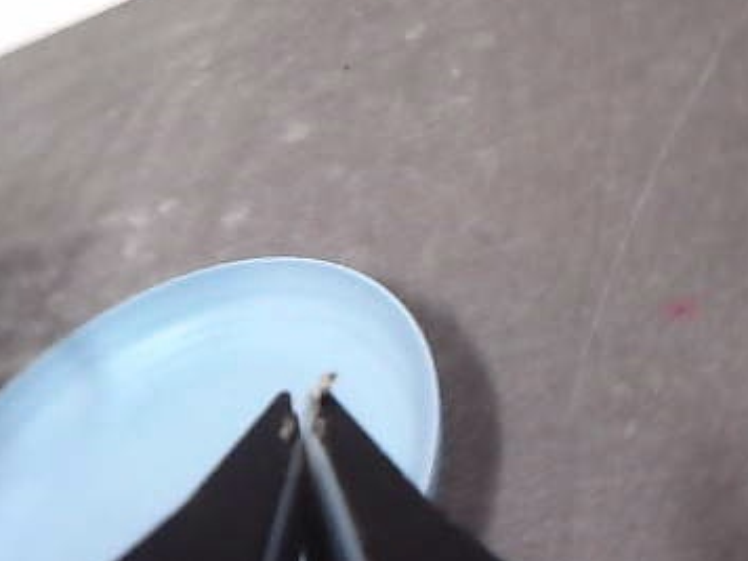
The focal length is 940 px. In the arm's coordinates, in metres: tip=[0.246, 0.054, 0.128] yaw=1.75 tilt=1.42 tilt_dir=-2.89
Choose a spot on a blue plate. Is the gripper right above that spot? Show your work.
Blue plate: pixel (120, 448)
Going straight down, the gripper lands: below the image
Error right in the image ≈ -0.125 m
Error up in the image ≈ 0.154 m
Image right, in the arm's axes = (cos(yaw), sin(yaw)) = (cos(1.75), sin(1.75)) = (-0.178, 0.984)
Image up, in the arm's axes = (-sin(yaw), cos(yaw)) = (-0.984, -0.178)
Move = error right × image right + error up × image up = -0.125 × (-0.178, 0.984) + 0.154 × (-0.984, -0.178) = (-0.129, -0.150) m
Goal = tip + move = (0.246, 0.054) + (-0.129, -0.150) = (0.117, -0.096) m
Length of the move = √((-0.129)² + (-0.150)²) = 0.198 m
Lined up (within 0.02 m)? 0.198 ≥ 0.02, so no
